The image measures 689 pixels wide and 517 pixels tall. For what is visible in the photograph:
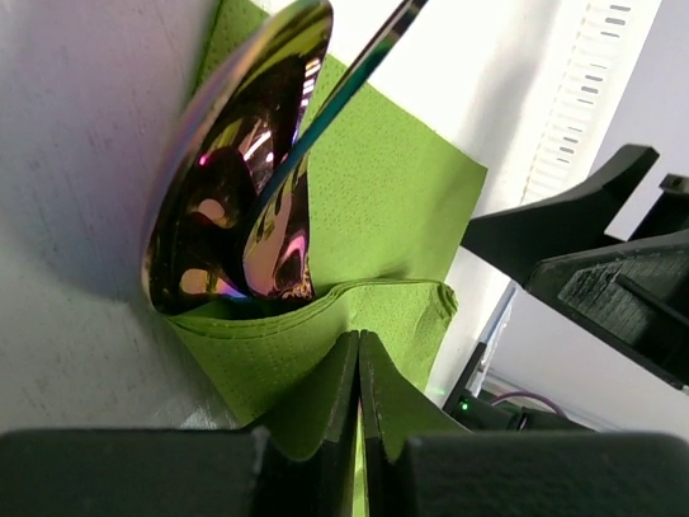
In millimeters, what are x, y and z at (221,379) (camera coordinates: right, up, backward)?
(-27, -26, -105)

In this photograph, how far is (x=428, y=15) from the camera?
0.491ft

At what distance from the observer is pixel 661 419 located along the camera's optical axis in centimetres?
77.1

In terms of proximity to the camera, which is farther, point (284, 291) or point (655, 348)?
point (655, 348)

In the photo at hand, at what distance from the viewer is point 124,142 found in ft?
0.24

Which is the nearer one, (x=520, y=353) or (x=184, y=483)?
(x=184, y=483)

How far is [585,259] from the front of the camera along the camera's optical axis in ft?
0.64

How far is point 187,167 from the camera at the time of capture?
71mm

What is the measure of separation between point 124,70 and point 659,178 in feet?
2.17

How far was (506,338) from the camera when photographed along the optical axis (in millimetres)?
836

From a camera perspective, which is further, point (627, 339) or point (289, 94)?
point (627, 339)

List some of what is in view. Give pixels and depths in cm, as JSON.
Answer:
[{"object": "utensils", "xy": [240, 187], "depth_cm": 8.8}]

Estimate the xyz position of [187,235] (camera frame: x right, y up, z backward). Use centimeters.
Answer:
(-2.6, 0.4, -8.2)

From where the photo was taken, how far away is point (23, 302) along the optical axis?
70mm

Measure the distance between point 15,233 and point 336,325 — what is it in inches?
3.54

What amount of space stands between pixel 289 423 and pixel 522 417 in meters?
0.53

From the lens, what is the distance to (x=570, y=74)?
15.73 inches
